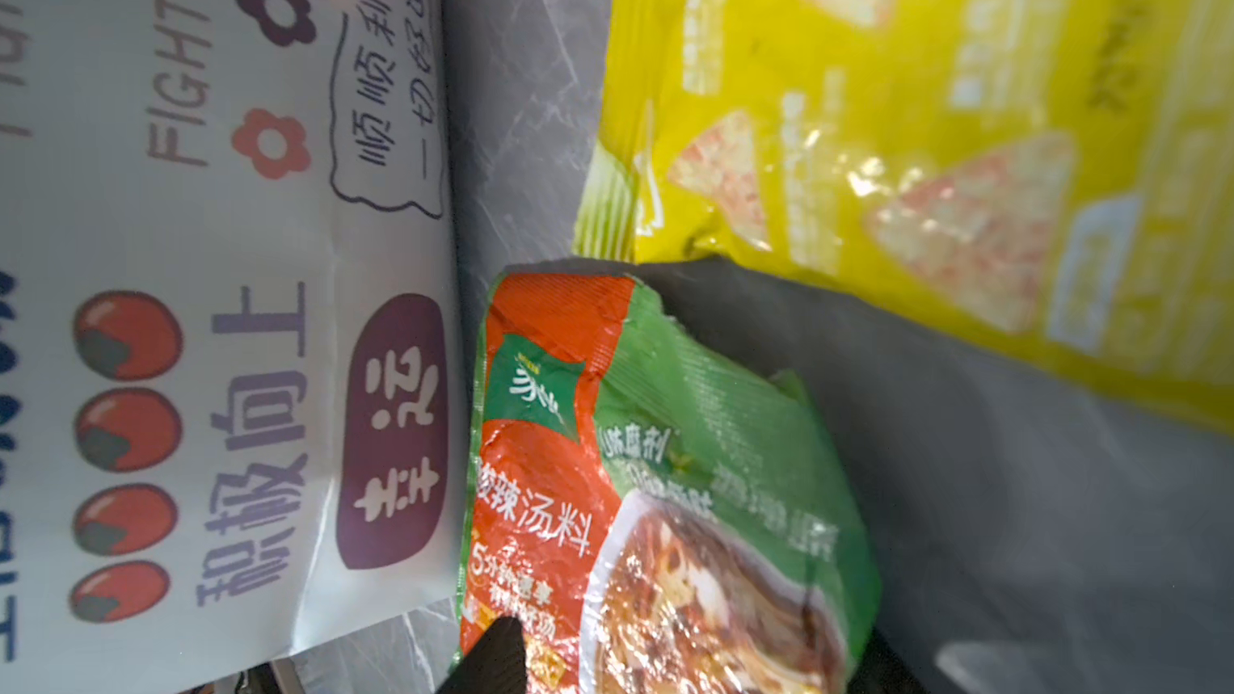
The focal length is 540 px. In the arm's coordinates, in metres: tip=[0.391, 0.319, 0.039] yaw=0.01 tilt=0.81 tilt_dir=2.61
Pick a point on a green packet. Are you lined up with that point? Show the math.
Green packet: at (666, 538)
Going straight down, the gripper lands at: (671, 644)
Gap right in the picture ≈ 0.001 m
Gap up in the picture ≈ 0.019 m
Picture right, in the arm's axes = (cos(yaw), sin(yaw)) = (cos(0.01), sin(0.01)) = (1.000, 0.010)
Picture up, in the arm's axes = (-sin(yaw), cos(yaw)) = (-0.010, 1.000)
Move = gap right × picture right + gap up × picture up = 0.001 × (1.000, 0.010) + 0.019 × (-0.010, 1.000) = (0.001, 0.019) m
Goal = tip + move = (0.391, 0.319) + (0.001, 0.019) = (0.392, 0.338) m
Distance to move = √(0.001² + 0.019²) = 0.019 m
Lined up (within 0.02 m)? 0.019 < 0.02, so yes
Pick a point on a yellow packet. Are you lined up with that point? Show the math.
Yellow packet: at (1070, 107)
Going straight down, the gripper lands at: (671, 644)
Gap right in the picture ≈ 0.054 m
Gap up in the picture ≈ 0.072 m
Picture right, in the arm's axes = (cos(yaw), sin(yaw)) = (cos(0.01), sin(0.01)) = (1.000, 0.010)
Picture up, in the arm's axes = (-sin(yaw), cos(yaw)) = (-0.010, 1.000)
Move = gap right × picture right + gap up × picture up = 0.054 × (1.000, 0.010) + 0.072 × (-0.010, 1.000) = (0.053, 0.073) m
Goal = tip + move = (0.391, 0.319) + (0.053, 0.073) = (0.444, 0.392) m
Distance to move = √(0.053² + 0.073²) = 0.090 m
Lined up (within 0.02 m)? 0.090 ≥ 0.02, so no
